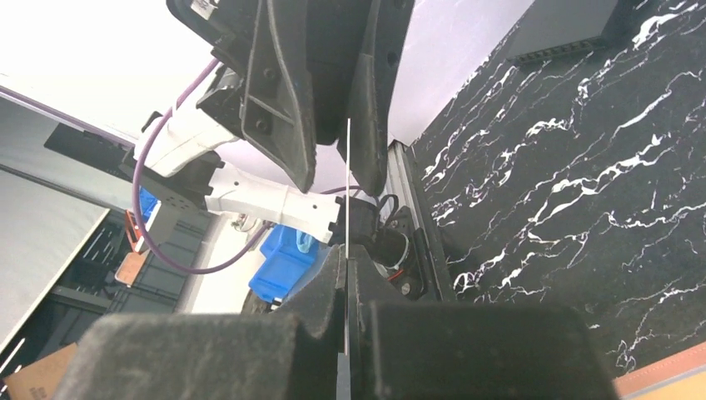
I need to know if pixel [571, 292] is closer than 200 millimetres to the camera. No
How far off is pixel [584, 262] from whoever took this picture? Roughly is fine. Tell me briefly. Roughly 347 millimetres from the viewpoint.
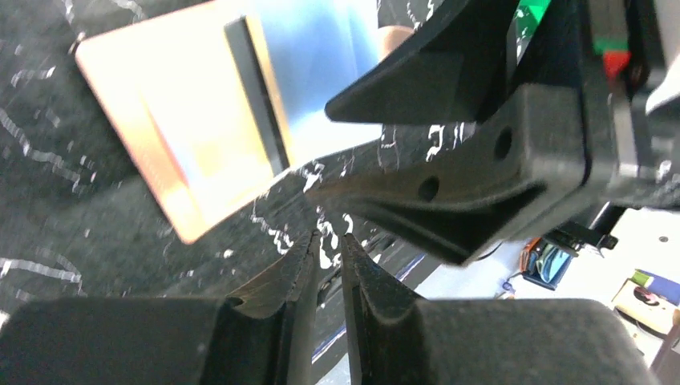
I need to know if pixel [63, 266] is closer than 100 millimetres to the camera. No
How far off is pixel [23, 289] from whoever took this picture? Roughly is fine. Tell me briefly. Roughly 159 millimetres from the viewpoint.
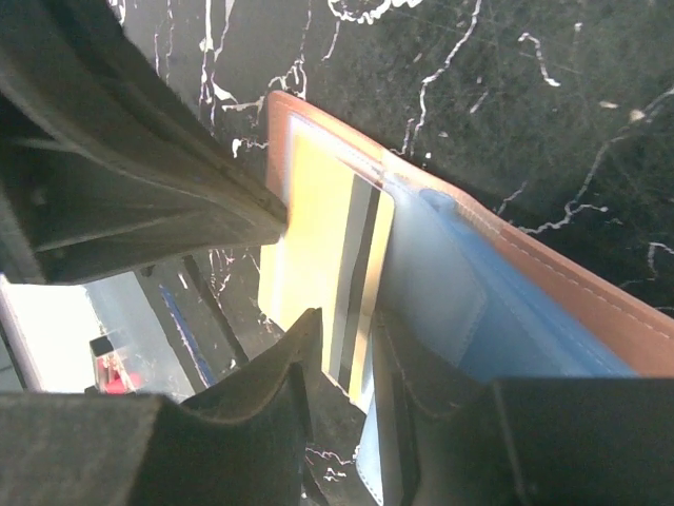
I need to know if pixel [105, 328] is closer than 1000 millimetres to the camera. Yes
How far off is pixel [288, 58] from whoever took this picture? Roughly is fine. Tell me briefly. Roughly 157 millimetres from the viewpoint.
